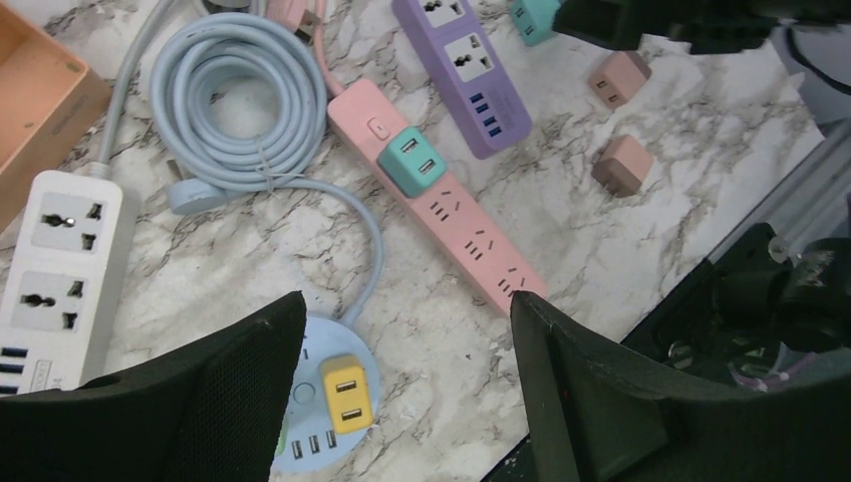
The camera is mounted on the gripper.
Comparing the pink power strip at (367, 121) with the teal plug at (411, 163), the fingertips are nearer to the teal plug.
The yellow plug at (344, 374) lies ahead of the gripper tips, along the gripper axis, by 31 millimetres.
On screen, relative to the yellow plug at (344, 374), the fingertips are higher.
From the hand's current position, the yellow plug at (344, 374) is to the left.
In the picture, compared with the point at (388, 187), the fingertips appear lower.
